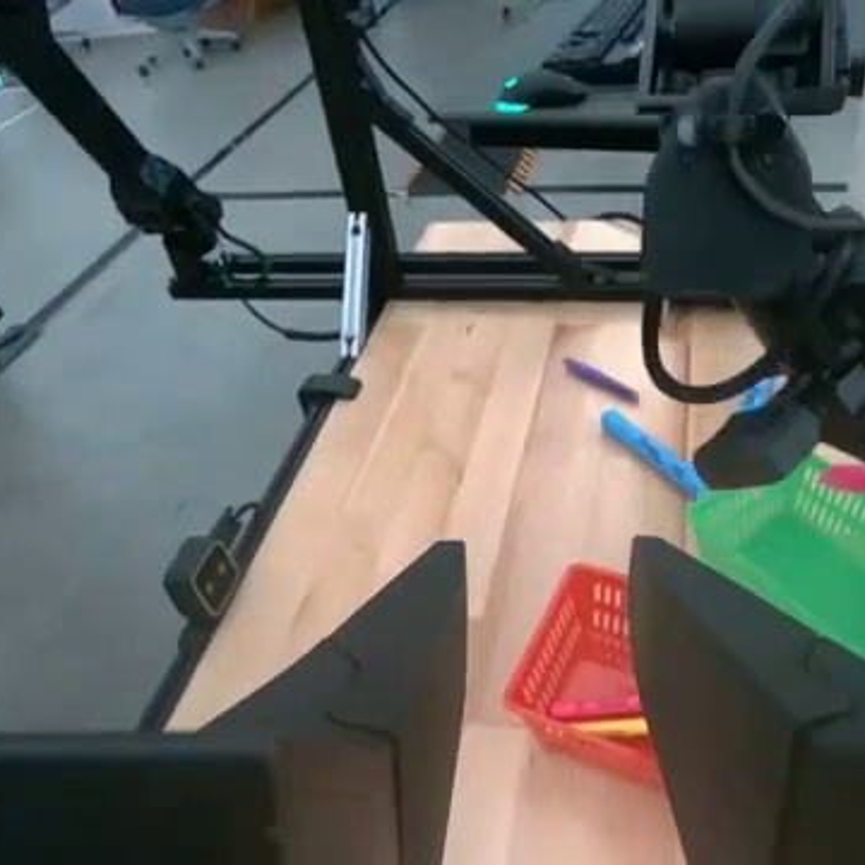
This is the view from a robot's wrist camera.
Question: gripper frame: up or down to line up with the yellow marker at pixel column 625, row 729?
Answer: down

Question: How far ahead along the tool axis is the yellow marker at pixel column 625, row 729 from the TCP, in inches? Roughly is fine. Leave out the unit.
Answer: 11

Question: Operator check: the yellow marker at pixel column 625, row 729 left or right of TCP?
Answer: right

